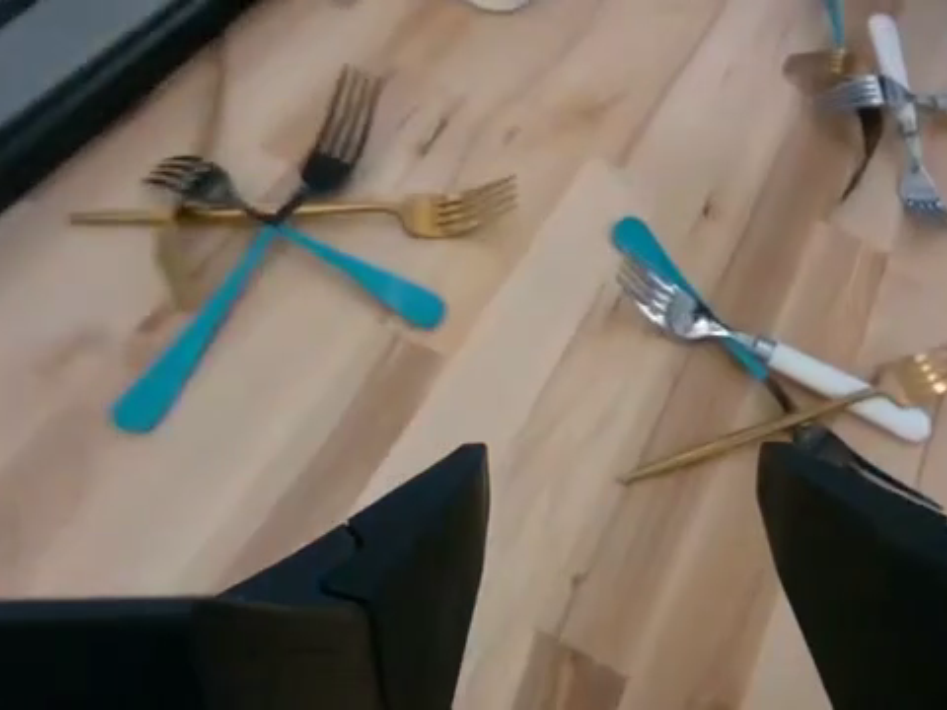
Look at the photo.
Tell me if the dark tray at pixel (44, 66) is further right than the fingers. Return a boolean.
false

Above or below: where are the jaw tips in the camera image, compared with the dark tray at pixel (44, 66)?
below

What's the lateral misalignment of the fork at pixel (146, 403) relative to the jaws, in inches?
left: 7.5 in

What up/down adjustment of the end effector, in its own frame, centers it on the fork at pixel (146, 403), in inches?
down: 2.2 in

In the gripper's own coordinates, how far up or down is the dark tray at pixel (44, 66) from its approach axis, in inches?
up: 3.5 in

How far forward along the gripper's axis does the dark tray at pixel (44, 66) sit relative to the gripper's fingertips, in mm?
264 mm

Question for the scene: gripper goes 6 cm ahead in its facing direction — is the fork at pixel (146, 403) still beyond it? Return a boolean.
true

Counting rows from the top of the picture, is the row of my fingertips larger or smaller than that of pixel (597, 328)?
larger

